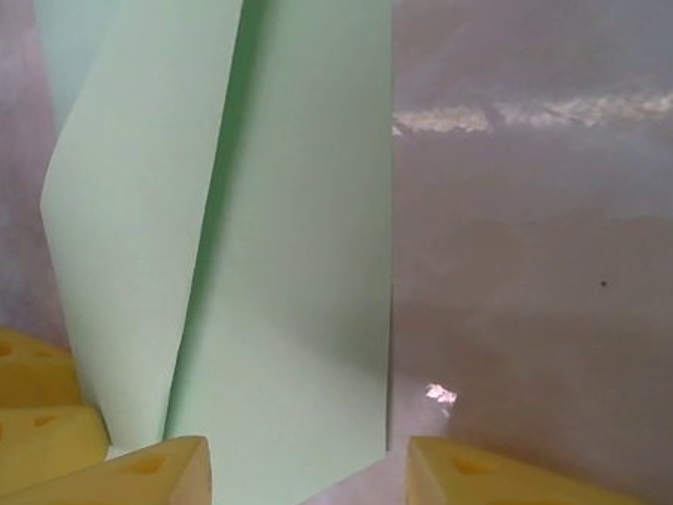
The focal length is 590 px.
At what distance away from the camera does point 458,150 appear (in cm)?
8.4

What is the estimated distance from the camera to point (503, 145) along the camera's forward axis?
80 mm

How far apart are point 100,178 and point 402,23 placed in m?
0.084

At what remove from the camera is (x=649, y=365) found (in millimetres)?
76

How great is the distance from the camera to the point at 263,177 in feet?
0.352

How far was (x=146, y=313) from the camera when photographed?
13.8 cm

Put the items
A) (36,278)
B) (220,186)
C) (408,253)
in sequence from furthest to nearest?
(36,278) > (220,186) > (408,253)

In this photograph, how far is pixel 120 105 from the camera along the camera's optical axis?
0.414ft

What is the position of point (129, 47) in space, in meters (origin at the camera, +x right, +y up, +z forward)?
(-0.044, 0.043, 0.120)

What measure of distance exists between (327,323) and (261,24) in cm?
5.3

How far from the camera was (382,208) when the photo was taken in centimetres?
9.4

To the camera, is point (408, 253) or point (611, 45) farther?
point (408, 253)

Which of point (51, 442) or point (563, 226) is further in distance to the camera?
point (51, 442)

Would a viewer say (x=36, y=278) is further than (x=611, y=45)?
Yes

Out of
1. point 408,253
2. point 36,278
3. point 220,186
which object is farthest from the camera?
point 36,278

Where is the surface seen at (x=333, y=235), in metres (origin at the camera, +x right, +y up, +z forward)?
(-0.001, 0.003, 0.101)

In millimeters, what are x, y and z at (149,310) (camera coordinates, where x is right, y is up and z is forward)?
(-44, -14, 137)

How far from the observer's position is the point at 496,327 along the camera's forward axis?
3.43 inches

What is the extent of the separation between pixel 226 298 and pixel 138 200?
3.1cm

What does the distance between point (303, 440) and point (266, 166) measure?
0.055 meters

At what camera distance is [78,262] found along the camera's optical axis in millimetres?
148

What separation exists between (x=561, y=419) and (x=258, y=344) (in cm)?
5.9
